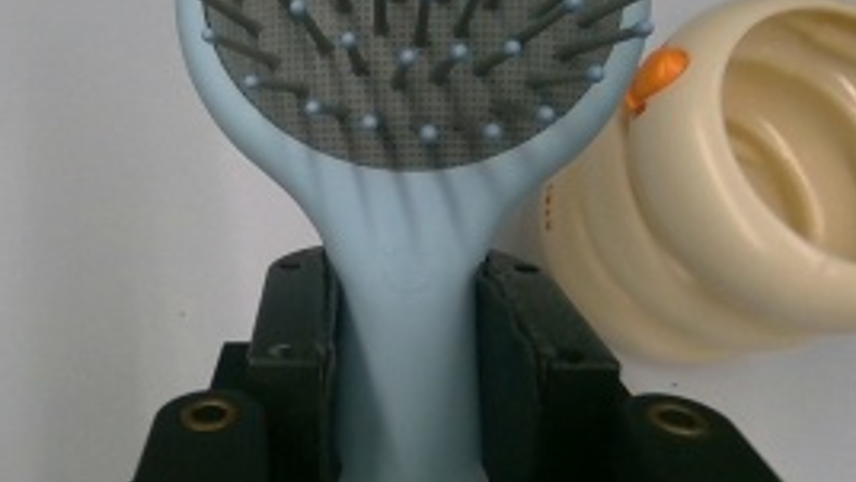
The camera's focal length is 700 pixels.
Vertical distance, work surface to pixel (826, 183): 5.3 centimeters
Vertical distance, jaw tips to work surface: 14.2 centimeters
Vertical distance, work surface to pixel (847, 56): 8.3 centimeters
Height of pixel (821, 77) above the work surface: 7.2 centimeters
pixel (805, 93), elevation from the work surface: 6.5 centimeters
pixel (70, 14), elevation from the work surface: 0.0 centimeters
